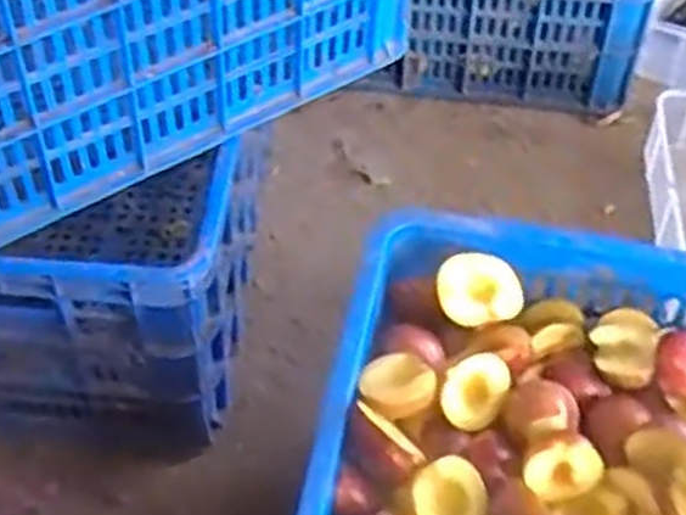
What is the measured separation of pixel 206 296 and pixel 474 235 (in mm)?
236

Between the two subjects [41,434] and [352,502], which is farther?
[41,434]

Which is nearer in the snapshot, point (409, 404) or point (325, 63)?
point (409, 404)

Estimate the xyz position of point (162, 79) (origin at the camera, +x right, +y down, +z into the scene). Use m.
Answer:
(-0.149, -0.146, 0.757)

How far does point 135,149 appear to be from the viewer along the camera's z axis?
80.3 cm

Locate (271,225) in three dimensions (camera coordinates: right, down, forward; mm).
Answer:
(-99, -45, 1296)

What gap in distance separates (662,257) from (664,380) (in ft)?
0.38

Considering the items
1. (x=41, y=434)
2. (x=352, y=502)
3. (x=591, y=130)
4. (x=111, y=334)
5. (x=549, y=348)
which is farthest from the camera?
(x=591, y=130)

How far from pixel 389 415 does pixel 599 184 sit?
2.824 ft

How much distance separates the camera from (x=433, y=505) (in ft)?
2.12

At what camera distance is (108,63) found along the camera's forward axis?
0.72 metres

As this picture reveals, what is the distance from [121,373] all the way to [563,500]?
42.3 centimetres

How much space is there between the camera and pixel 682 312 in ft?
2.55

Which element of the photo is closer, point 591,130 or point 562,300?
point 562,300

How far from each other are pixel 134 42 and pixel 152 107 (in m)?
0.07

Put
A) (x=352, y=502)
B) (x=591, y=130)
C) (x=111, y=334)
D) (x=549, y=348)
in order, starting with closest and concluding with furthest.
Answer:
(x=352, y=502), (x=549, y=348), (x=111, y=334), (x=591, y=130)

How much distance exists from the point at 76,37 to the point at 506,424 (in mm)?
420

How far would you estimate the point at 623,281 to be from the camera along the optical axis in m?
0.79

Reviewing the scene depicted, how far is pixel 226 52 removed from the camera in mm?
784

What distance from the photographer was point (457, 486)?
0.66 meters

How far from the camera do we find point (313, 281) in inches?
43.60

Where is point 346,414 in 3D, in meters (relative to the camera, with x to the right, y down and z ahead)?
(0.001, 0.106, 0.668)

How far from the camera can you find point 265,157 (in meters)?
1.23
